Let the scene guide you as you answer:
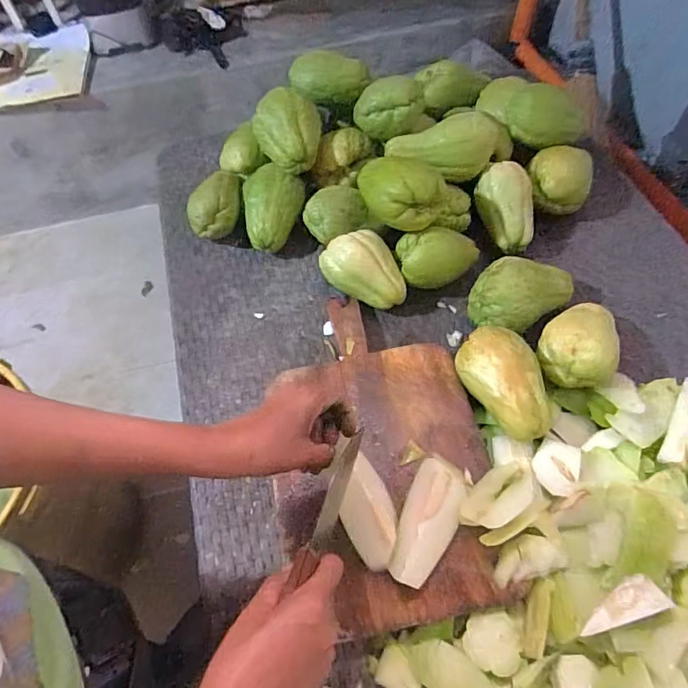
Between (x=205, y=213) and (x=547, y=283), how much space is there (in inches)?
18.49

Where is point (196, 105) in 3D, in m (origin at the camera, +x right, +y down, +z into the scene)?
(-0.477, -0.772, 1.569)

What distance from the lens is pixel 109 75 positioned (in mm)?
1548

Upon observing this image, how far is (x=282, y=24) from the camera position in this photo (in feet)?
5.27

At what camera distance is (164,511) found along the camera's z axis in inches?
49.56

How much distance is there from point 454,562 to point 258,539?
0.674ft

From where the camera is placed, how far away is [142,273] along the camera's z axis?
166.9 centimetres

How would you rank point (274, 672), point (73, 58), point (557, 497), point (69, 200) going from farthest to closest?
point (69, 200), point (73, 58), point (557, 497), point (274, 672)

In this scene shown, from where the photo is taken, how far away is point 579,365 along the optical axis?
1.738ft

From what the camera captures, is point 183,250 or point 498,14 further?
point 498,14

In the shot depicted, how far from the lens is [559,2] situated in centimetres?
150.3

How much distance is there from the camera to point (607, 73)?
1437 millimetres

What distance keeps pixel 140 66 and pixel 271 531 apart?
1621mm

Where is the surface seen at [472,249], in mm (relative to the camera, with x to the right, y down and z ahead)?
(174, -128, 658)

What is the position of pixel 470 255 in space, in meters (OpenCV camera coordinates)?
(0.171, -0.119, 0.654)

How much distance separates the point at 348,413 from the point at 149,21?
1703 mm

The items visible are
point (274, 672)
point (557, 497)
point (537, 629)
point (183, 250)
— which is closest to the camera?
point (274, 672)

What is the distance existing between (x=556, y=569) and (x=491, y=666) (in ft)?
0.35

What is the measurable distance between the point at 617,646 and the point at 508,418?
0.699 feet

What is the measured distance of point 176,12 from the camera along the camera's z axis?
5.122 ft

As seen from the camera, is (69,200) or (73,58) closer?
(73,58)

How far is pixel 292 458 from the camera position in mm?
390

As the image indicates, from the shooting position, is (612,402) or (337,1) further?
(337,1)
